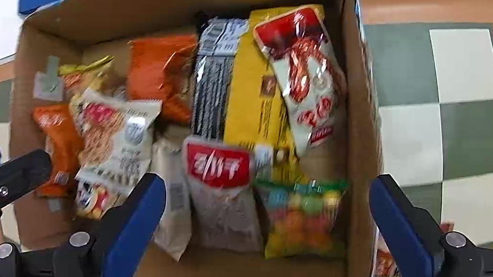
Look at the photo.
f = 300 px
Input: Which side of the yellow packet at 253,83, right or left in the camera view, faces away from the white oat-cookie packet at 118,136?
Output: right
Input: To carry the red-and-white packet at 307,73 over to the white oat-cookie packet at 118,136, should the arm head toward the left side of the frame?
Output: yes
